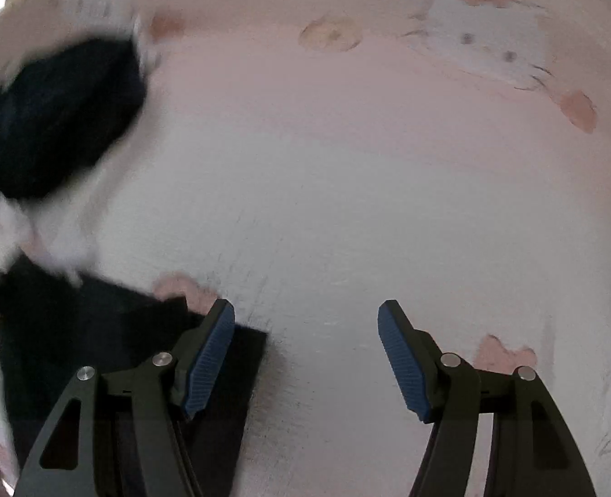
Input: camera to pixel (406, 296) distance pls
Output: 0.145m
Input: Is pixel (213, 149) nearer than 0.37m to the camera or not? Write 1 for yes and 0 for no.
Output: 1
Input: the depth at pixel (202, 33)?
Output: 0.272m
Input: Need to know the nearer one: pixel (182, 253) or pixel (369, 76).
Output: pixel (182, 253)
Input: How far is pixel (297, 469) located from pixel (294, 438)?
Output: 0.019m
